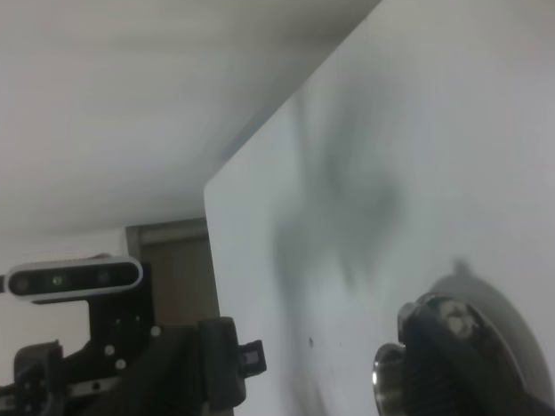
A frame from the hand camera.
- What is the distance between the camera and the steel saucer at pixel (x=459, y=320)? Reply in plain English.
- Depth: 0.25 m.
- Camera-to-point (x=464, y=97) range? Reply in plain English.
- About 0.26 m from the camera.
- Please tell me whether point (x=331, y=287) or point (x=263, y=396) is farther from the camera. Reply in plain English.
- It's point (x=263, y=396).
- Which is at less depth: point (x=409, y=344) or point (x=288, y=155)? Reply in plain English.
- Looks like point (x=409, y=344).
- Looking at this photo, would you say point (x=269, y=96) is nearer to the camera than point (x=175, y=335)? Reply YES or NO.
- NO
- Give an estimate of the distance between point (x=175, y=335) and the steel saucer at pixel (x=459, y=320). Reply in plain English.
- Approximately 0.18 m.
